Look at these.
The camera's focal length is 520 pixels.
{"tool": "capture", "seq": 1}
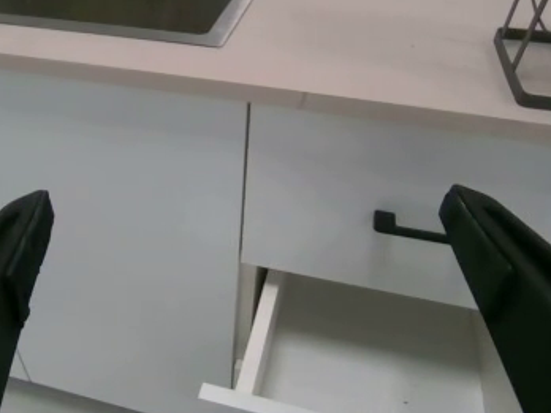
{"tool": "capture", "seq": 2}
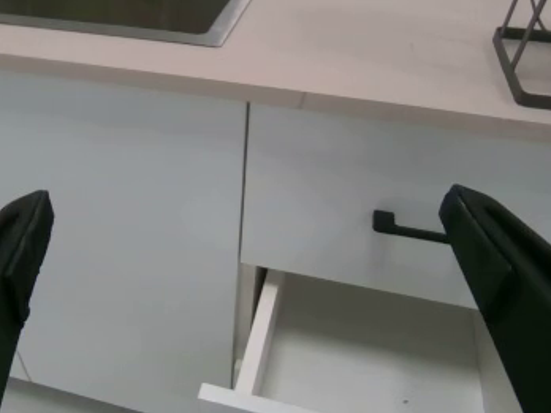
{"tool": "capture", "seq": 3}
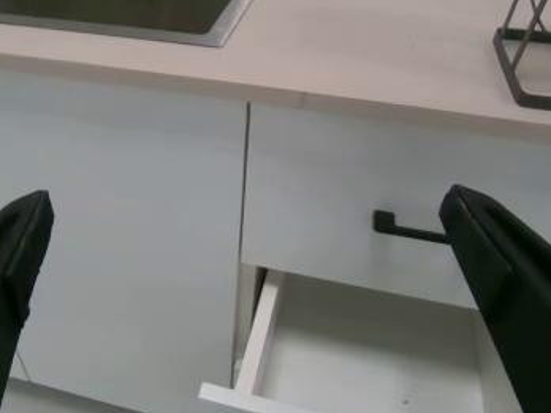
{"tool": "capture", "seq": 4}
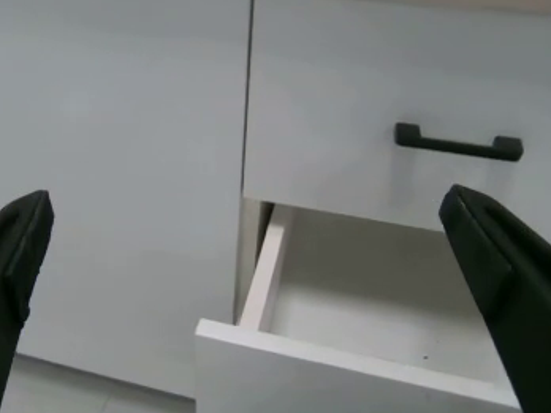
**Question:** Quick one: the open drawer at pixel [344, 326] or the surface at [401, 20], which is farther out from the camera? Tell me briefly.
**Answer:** I'd go with the open drawer at pixel [344, 326].

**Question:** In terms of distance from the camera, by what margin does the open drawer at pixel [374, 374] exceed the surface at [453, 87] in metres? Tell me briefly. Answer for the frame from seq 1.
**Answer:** Depth difference is 0.239 meters.

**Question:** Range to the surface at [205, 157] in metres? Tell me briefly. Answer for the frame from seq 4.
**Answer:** The depth is 0.532 meters.

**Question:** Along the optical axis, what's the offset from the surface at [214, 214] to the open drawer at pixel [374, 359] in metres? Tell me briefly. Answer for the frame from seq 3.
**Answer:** by 0.167 meters

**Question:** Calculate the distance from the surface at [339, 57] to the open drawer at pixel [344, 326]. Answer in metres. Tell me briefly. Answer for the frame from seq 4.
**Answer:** Somewhere around 0.345 meters.

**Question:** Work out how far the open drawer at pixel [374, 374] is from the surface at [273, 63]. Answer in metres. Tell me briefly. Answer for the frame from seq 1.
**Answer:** It's about 0.454 meters.

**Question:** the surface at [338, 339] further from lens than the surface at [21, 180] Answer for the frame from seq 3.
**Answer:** yes

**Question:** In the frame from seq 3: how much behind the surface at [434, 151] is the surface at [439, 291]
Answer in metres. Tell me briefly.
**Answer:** Around 0.104 meters, I think.

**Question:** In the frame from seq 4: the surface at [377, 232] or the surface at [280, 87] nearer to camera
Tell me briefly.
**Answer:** The surface at [280, 87] sits closer.

